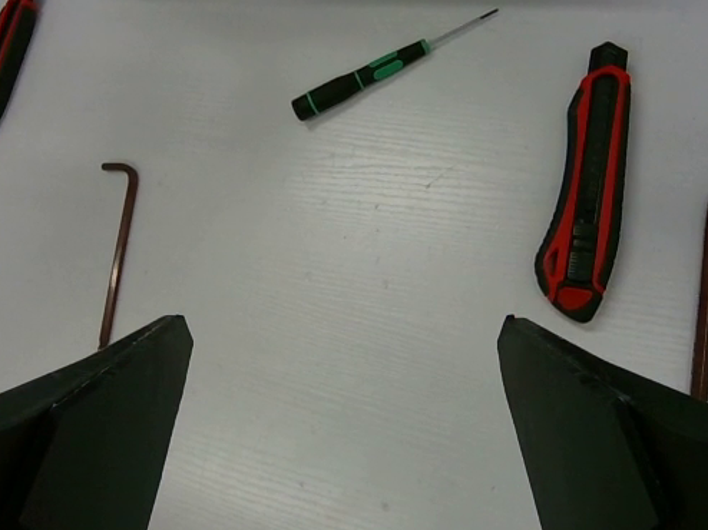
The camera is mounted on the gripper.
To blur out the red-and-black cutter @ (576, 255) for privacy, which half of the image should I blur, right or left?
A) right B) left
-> A
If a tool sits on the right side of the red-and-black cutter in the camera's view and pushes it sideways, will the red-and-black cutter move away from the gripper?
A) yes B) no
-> B
